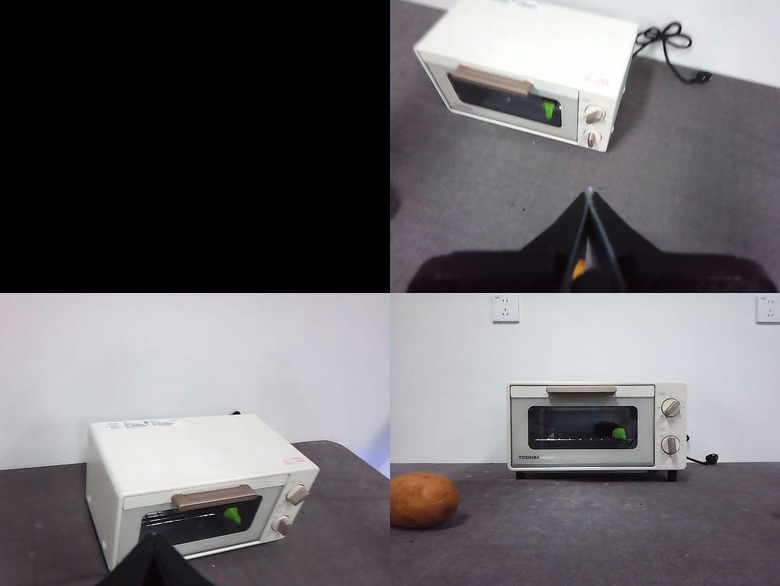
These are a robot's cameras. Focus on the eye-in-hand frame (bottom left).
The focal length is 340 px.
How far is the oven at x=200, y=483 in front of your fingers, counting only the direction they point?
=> 37.0 cm
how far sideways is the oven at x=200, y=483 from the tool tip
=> Right by 6.9 cm
